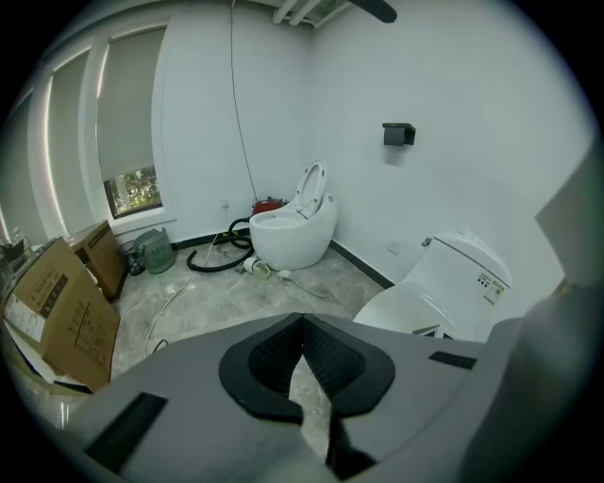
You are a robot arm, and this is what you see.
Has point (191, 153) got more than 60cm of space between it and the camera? yep
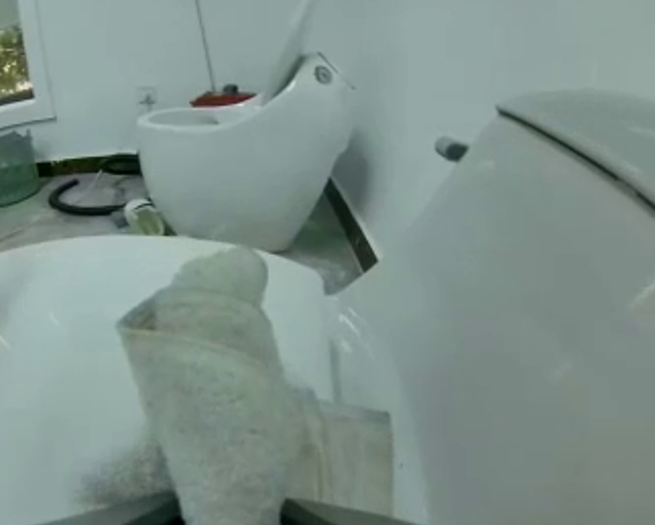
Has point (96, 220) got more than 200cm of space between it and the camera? nope
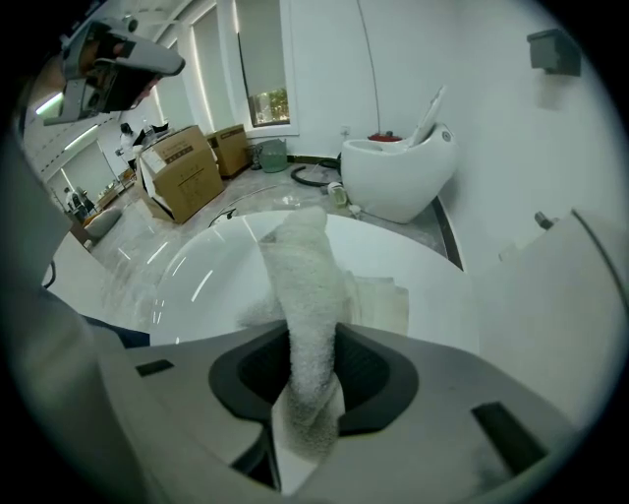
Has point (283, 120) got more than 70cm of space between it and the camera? yep
